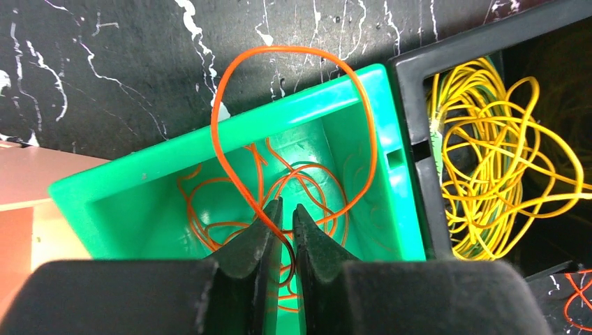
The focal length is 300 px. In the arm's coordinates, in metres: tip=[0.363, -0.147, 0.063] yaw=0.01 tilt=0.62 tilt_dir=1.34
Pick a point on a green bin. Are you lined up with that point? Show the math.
Green bin: at (210, 153)
Where the gripper would land, going straight down: (276, 182)
Gap right in the image ~ -0.031 m
Gap up in the image ~ 0.036 m
Image right, in the arm's axes = (cos(yaw), sin(yaw)) = (cos(0.01), sin(0.01)) = (1.000, 0.010)
Image up, in the arm's axes = (-sin(yaw), cos(yaw)) = (-0.010, 1.000)
Move = gap right * image right + gap up * image up = -0.031 * (1.000, 0.010) + 0.036 * (-0.010, 1.000) = (-0.031, 0.036) m
Target = tip + move = (0.363, -0.147) + (-0.031, 0.036) = (0.332, -0.111) m
Length of the move = sqrt((-0.031)**2 + 0.036**2) = 0.048 m
Lined up (within 0.02 m)? 0.048 >= 0.02, so no
